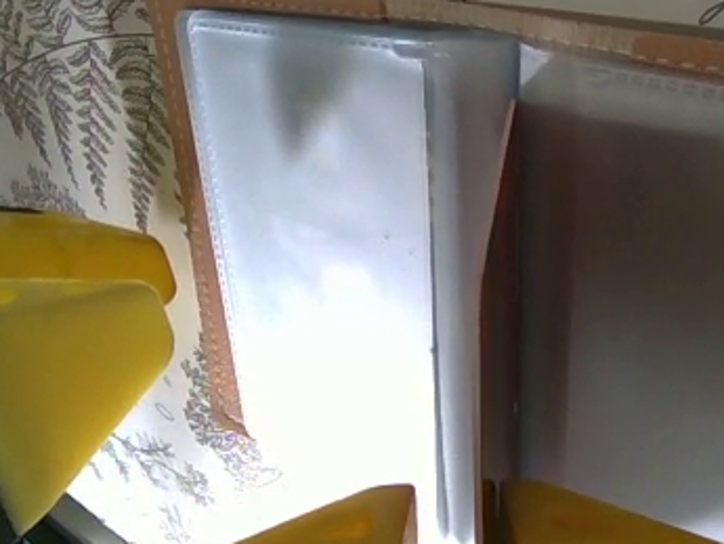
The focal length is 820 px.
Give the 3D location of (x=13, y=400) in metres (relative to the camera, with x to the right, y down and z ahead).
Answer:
(-0.052, 0.019, 0.130)

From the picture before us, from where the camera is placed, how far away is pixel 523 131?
112 millimetres

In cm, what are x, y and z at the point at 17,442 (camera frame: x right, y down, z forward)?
(-5.1, 2.5, 13.1)

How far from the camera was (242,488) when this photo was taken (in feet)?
0.752

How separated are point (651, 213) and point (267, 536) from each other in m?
0.060

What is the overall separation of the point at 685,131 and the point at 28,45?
176 millimetres

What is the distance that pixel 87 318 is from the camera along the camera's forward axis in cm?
14.1

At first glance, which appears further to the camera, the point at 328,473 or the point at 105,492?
the point at 105,492

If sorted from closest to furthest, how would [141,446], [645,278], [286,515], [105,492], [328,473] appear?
1. [645,278]
2. [328,473]
3. [286,515]
4. [141,446]
5. [105,492]

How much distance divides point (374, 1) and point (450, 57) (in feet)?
0.075

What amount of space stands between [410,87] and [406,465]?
0.233 ft

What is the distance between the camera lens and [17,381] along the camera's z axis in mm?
131

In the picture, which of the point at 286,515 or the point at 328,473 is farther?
the point at 286,515

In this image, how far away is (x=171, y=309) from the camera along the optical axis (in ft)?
0.713

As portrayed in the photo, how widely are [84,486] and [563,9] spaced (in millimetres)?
275

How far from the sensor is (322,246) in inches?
5.62

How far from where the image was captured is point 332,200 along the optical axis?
13.6 cm

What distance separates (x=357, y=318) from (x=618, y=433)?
1.89 inches

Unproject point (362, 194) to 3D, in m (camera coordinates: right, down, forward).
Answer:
(0.000, -0.012, 0.130)

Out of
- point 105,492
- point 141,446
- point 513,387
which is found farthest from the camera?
point 105,492

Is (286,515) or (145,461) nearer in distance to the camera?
(286,515)

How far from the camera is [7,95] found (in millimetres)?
234

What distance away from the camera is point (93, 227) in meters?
0.191
